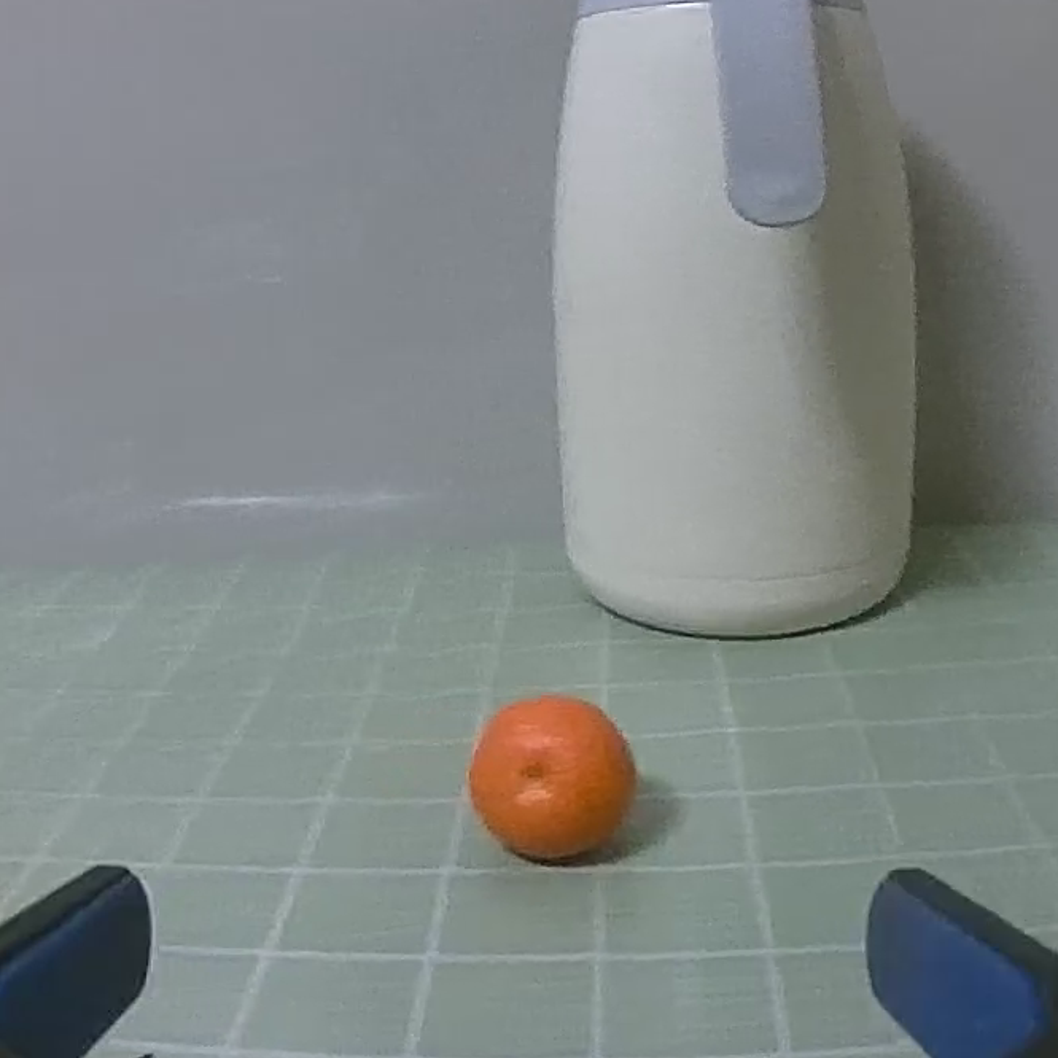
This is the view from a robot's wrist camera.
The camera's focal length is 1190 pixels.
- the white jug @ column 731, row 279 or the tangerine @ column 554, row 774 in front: tangerine
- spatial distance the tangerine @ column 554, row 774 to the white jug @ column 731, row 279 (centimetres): 16.4
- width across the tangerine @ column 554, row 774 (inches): 1.5
